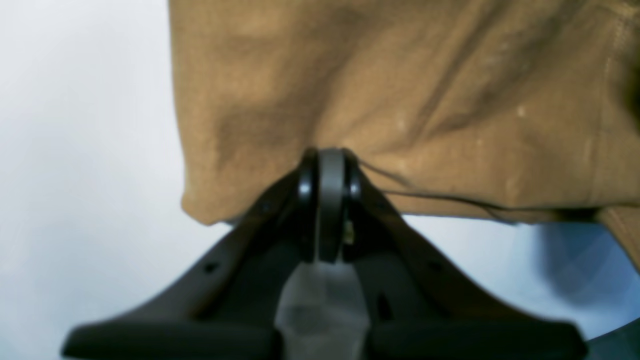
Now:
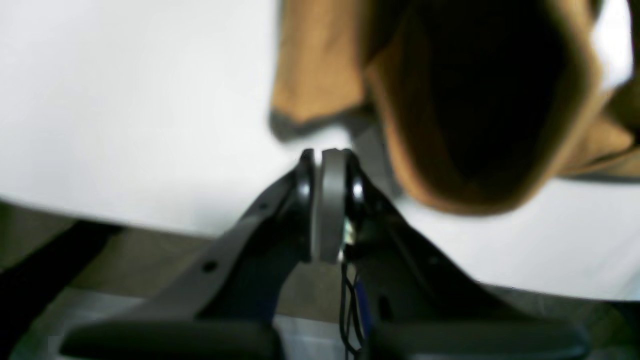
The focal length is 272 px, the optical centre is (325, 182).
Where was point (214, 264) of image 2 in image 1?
on the gripper
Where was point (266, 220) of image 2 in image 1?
on the gripper
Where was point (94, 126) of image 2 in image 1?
out of view
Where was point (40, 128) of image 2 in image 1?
out of view
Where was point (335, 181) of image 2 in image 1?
moved
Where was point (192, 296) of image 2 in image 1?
on the gripper
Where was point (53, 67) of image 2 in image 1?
out of view
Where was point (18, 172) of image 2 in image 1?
out of view
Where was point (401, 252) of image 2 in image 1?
on the gripper
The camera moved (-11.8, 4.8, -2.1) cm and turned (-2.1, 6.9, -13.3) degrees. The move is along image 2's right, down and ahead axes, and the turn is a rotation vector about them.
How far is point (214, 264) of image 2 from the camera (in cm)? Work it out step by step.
Match in image 1: it moves with the camera, so can't triangulate
Estimated depth ≈ 6.3 cm
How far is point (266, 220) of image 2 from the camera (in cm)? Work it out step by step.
Match in image 1: it moves with the camera, so can't triangulate
Estimated depth ≈ 7.9 cm
